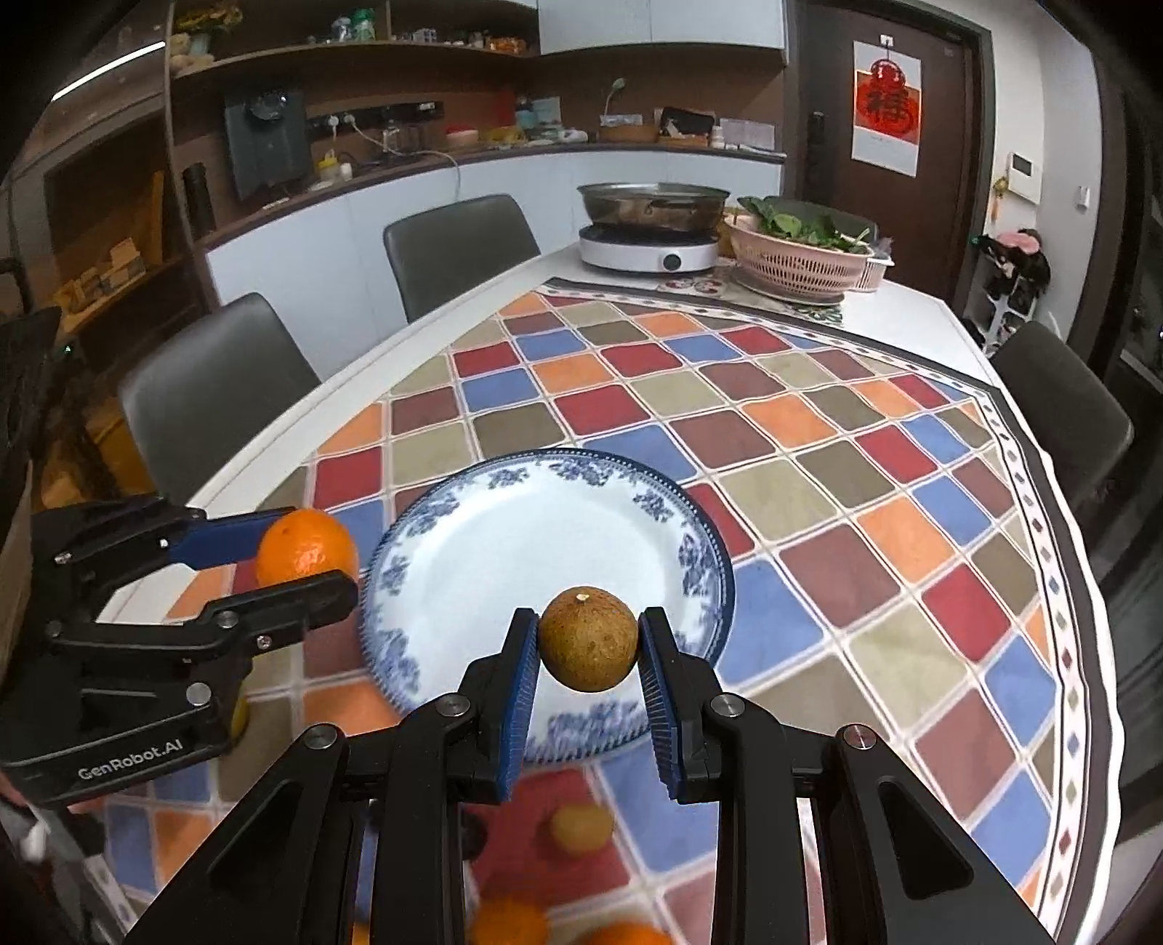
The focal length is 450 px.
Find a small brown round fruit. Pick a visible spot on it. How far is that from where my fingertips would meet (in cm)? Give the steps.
Where the fingertips would meet: at (592, 624), depth ≈ 12.9 cm
Small brown round fruit: at (587, 638), depth ≈ 10.2 cm
Ahead = object depth − fingertip depth = 10.2 − 12.9 = -2.7 cm
Right of the fingertips ≈ -0.1 cm
Down from the fingertips ≈ -0.4 cm
Total distance = √(ahead² + right² + down²) = √((-2.7)² + (-0.1)² + (-0.4)²) = 2.7 cm
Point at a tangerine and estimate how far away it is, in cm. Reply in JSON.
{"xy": [305, 546], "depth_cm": 12.5}
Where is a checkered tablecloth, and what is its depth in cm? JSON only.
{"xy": [835, 465], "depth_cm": 32.3}
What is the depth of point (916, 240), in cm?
142.9
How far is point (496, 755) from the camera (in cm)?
6.5
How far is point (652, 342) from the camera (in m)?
0.481
